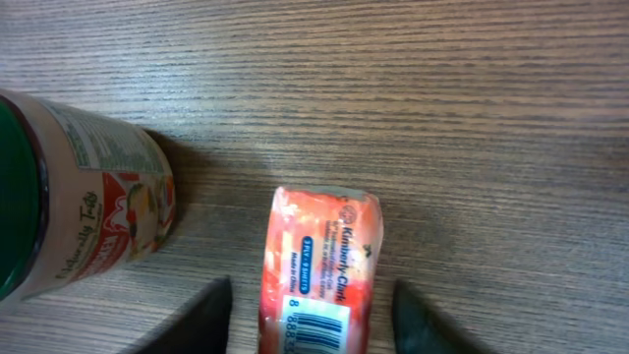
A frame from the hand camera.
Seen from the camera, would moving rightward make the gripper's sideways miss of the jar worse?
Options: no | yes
yes
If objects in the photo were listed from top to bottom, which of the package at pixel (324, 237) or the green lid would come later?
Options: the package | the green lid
the package
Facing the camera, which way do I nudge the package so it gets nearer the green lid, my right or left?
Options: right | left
right
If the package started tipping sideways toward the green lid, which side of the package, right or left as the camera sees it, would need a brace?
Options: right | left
left
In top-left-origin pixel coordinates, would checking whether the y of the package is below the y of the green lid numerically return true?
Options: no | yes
no
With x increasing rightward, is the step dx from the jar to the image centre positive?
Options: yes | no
yes
